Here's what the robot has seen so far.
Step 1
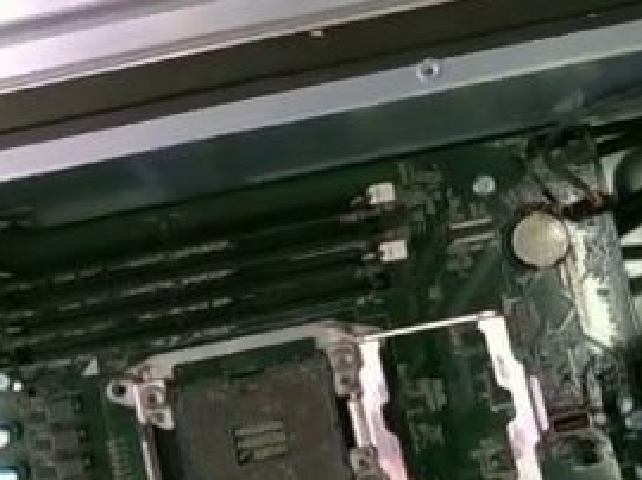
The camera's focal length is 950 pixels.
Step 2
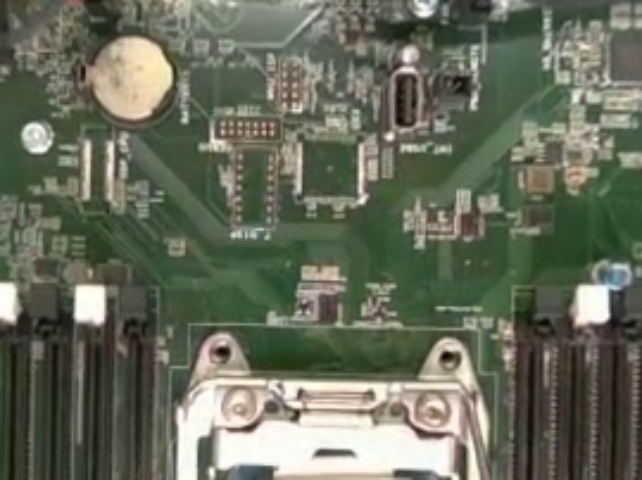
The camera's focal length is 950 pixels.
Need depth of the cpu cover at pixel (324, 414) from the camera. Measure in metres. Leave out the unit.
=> 0.225
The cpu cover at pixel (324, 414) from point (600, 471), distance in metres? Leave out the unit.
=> 0.068
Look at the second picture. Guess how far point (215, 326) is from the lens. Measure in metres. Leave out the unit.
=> 0.230
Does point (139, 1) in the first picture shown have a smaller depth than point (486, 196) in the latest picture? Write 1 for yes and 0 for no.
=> 0
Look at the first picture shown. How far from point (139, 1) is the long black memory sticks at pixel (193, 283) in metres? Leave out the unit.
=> 0.118
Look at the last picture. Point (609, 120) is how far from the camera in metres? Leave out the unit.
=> 0.237
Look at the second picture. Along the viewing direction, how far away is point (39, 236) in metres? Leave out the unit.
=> 0.228
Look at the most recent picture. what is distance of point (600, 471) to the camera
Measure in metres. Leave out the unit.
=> 0.230
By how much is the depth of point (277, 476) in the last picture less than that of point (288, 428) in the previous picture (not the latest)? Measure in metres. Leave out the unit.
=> 0.115
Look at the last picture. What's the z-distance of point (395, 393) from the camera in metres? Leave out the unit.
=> 0.227
